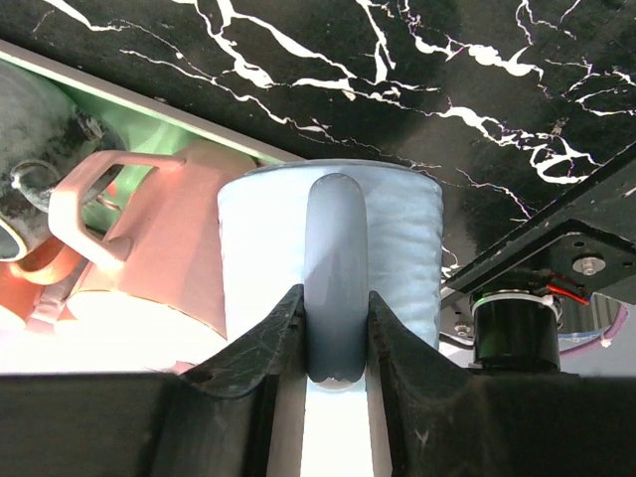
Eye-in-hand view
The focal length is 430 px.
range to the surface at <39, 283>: 28.2 cm
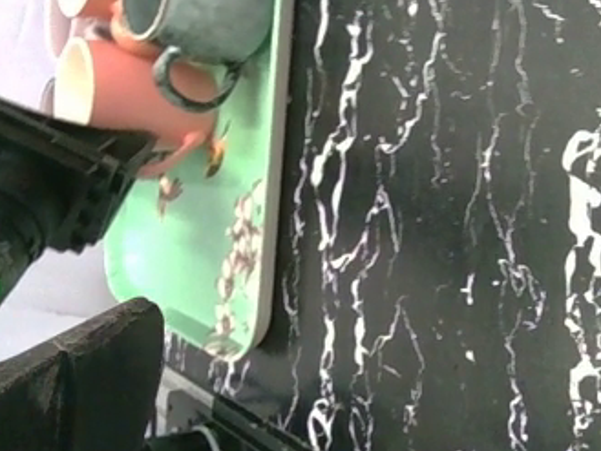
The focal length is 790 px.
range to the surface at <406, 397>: 45.1 cm
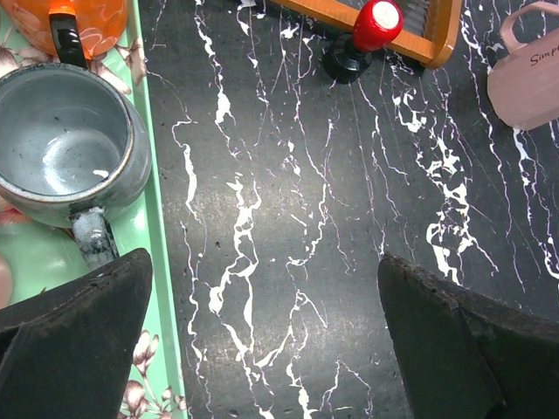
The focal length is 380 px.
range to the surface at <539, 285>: 39.6 cm
